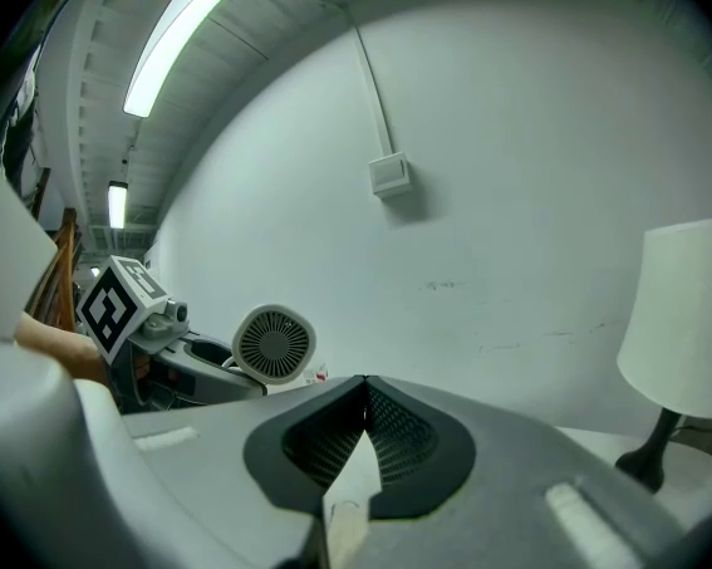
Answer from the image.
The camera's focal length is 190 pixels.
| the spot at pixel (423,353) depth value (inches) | 16 |
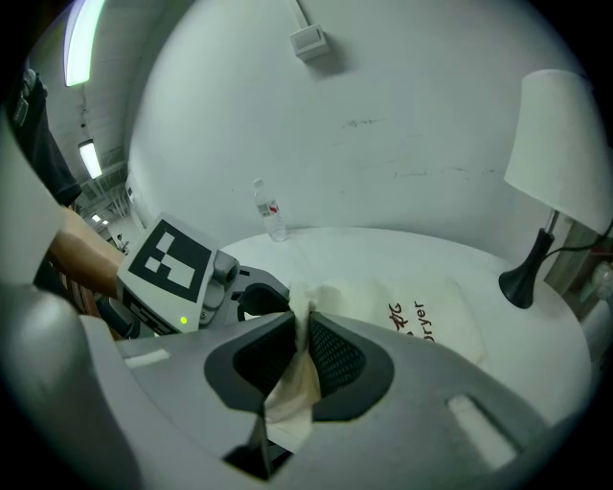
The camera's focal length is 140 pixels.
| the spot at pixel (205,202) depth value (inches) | 30 |
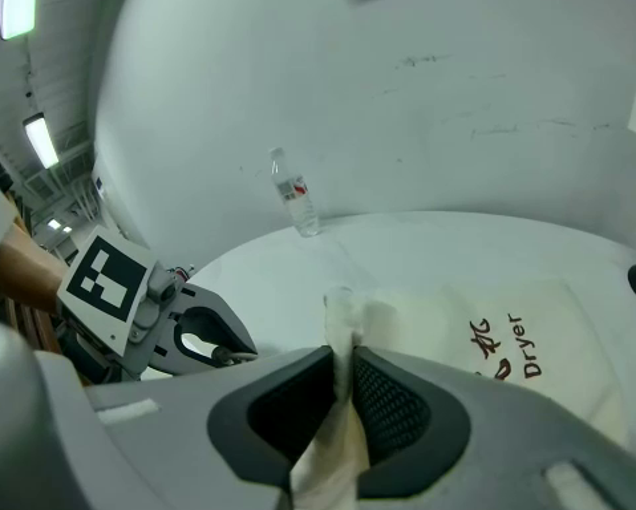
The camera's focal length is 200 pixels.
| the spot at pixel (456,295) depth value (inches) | 9 |
